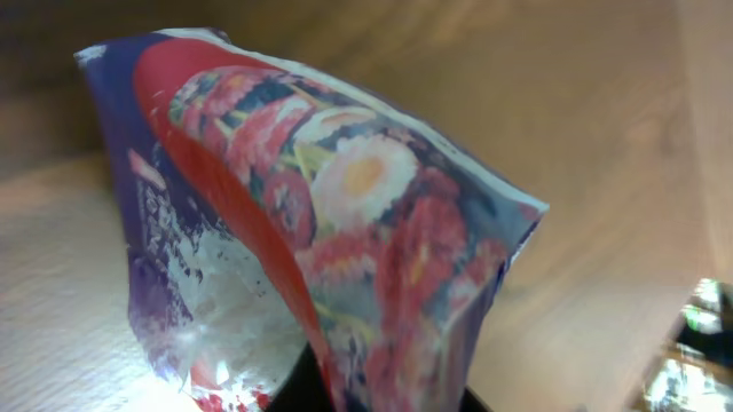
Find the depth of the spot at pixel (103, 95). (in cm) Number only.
15.2
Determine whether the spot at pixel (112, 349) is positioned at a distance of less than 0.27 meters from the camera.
yes
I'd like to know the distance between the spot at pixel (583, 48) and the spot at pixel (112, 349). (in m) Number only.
0.428
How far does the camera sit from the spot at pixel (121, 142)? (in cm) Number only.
15.4
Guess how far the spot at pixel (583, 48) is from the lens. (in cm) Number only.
35.0
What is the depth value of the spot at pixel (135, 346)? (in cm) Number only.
16.8
